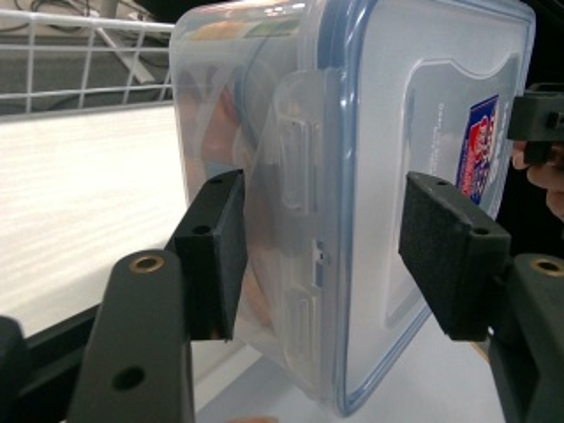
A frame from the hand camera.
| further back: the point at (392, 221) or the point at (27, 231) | the point at (27, 231) |
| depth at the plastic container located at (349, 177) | 10.2 cm |
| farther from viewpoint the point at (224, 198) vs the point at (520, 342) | the point at (224, 198) |
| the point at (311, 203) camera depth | 10.8 cm |
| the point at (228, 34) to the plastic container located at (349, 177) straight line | 6.2 cm |
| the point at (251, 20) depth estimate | 11.7 cm |
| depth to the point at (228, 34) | 12.2 cm |
